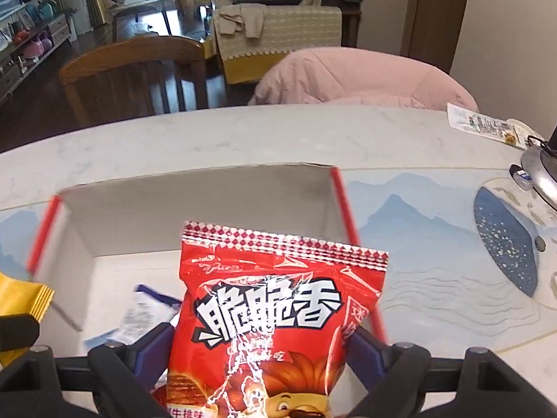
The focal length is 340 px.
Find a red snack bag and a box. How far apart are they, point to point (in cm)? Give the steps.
Red snack bag: pixel (267, 317), depth ≈ 12.9 cm
Box: pixel (194, 197), depth ≈ 31.8 cm
Offset in the image plane ≈ 10.0 cm
Depth offset = 31.8 − 12.9 = 18.9 cm
Straight-line distance = √(offset in the image plane² + depth offset²) = √(10.0² + 18.9²) = 21.4 cm
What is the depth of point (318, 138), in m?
0.494
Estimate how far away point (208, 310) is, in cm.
13.2
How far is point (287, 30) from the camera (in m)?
1.558
